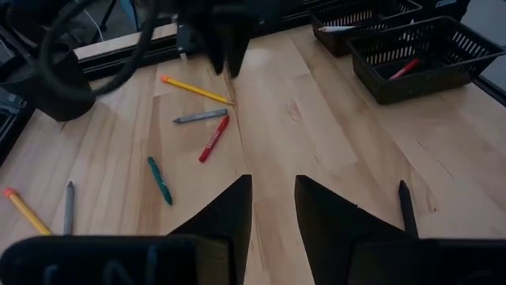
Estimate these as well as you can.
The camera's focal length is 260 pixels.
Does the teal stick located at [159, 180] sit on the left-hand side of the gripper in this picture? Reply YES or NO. YES
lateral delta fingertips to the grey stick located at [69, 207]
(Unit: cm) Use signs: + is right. -24.8
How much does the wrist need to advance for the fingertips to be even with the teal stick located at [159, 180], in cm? 19.5
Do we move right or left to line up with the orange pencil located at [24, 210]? left
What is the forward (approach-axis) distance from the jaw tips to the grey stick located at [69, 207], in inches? 7.1
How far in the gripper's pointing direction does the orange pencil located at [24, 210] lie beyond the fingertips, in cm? 18.6
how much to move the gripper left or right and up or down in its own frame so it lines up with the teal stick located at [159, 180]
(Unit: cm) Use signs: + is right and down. -13.3, 10.0
